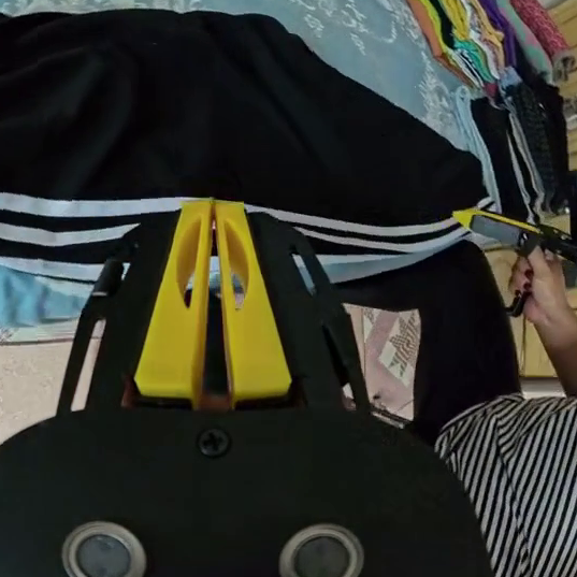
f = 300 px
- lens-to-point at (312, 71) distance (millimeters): 389
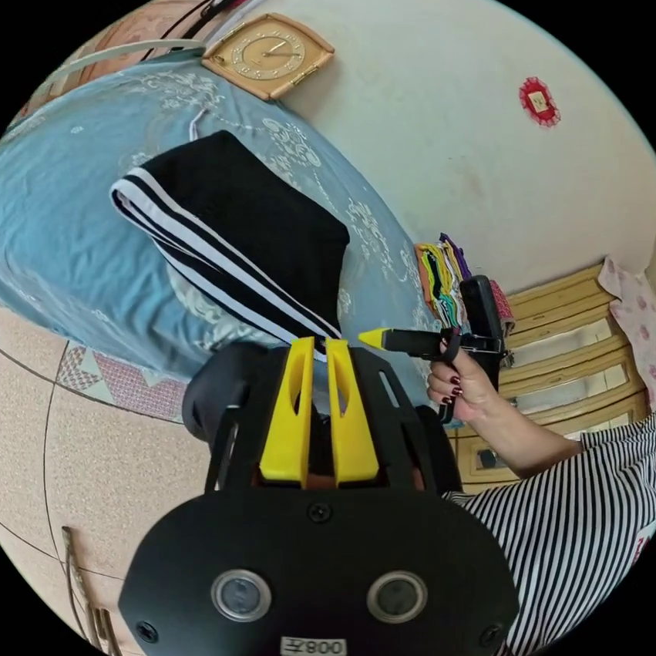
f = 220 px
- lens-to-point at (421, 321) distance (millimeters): 987
